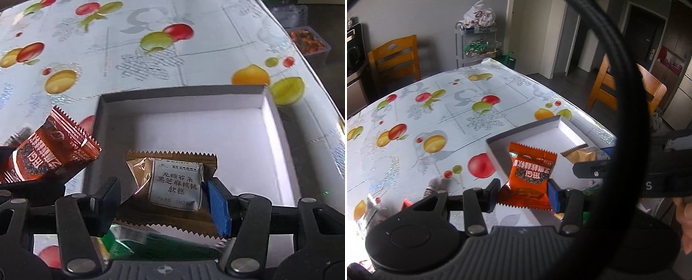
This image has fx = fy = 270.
the shallow white box at [279, 130] → the table at [122, 36] length:
0.309 m.
3D dist point [65, 34] to point [307, 34]:
1.427 m.
the table at [122, 36] range from camera:
0.442 m.
viewer distance to the shallow white box at [279, 130]:
0.268 m.
point [307, 34] distance from viewpoint:
1.406 m.
